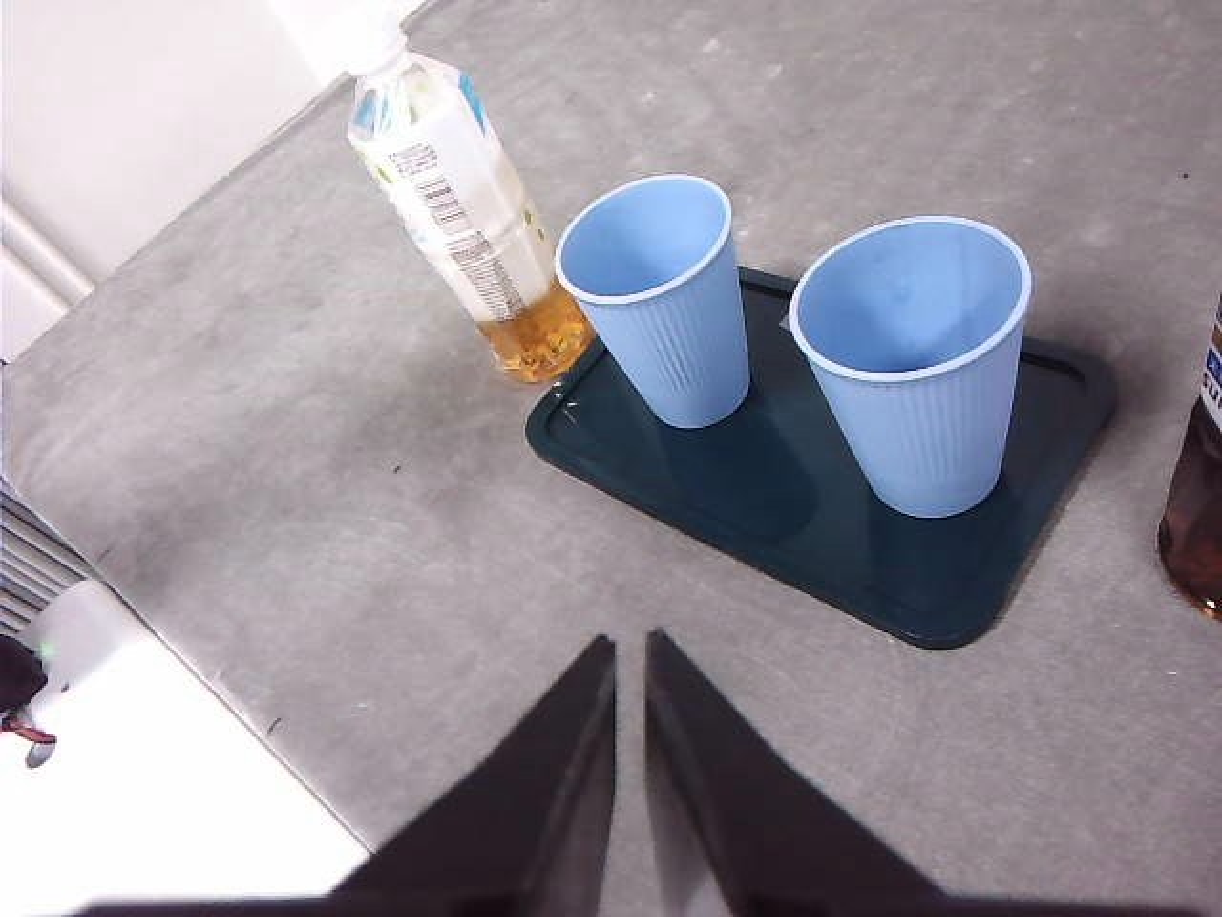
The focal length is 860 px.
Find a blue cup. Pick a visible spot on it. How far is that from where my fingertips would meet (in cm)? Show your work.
Where the fingertips would meet: pixel (633, 662), depth ≈ 12.3 cm
Blue cup: pixel (646, 266), depth ≈ 43.2 cm
Ahead = object depth - fingertip depth = 43.2 - 12.3 = 30.9 cm
Right of the fingertips ≈ 0.9 cm
Down from the fingertips ≈ -12.5 cm
Straight-line distance = √(ahead² + right² + down²) = √(30.9² + 0.9² + (-12.5)²) = 33.3 cm
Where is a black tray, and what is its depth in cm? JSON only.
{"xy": [766, 486], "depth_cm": 41.4}
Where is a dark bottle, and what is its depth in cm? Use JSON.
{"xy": [1190, 533], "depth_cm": 29.7}
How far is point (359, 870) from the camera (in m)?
0.070
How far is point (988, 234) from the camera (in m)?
0.316
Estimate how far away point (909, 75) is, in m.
0.572
